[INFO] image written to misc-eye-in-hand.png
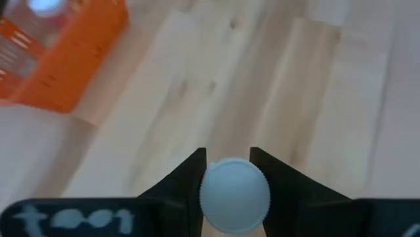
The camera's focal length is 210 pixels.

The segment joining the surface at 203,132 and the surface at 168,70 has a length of 7.3 cm.
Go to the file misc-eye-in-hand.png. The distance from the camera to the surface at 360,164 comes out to 16.1 cm.
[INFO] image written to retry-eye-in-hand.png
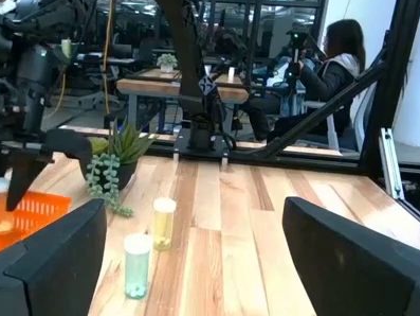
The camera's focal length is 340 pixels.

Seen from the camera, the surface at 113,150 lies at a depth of 54.2 cm.
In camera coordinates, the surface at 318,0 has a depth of 356.4 cm.
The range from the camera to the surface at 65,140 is 37.7 cm.
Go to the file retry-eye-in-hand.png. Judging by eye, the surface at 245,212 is 55.8 cm from the camera.
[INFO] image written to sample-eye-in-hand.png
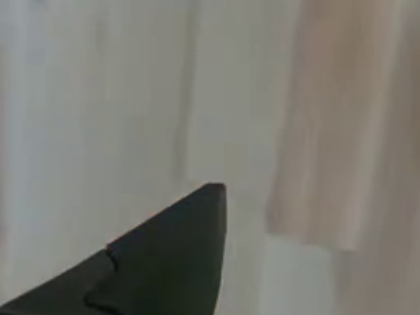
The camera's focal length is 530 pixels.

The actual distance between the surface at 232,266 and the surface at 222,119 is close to 7.5 cm.
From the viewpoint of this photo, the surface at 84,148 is 27.0 cm away.
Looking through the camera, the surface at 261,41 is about 23.0 cm away.
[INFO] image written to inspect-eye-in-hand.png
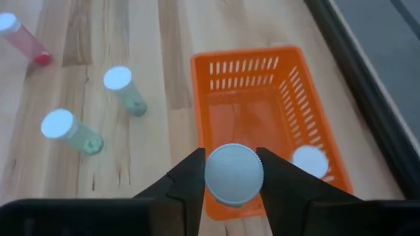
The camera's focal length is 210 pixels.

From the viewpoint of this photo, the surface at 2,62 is 27.9 cm away.
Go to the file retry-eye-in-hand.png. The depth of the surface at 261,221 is 53.7 cm.
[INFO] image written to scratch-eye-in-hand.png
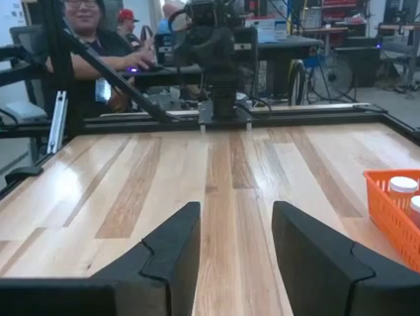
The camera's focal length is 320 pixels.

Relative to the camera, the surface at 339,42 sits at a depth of 346.7 cm.
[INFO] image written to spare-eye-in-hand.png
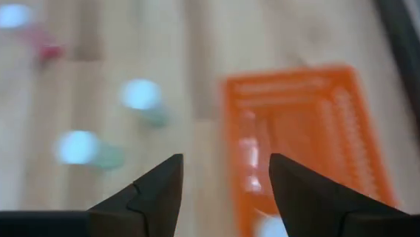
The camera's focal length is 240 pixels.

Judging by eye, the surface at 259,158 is 23.3 cm from the camera.
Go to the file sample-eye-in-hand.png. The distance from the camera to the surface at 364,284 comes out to 25.3 cm.
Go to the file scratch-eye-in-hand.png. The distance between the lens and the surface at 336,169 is 53.5 cm.
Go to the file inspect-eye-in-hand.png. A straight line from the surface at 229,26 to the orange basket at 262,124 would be 15.9 cm long.
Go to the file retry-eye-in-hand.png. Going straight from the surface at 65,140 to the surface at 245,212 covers 30.5 cm.
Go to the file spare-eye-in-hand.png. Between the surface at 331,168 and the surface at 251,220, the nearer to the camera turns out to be the surface at 251,220.
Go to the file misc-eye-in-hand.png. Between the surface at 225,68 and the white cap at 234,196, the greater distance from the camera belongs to the surface at 225,68.
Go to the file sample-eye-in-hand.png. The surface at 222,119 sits 24.7 cm from the camera.
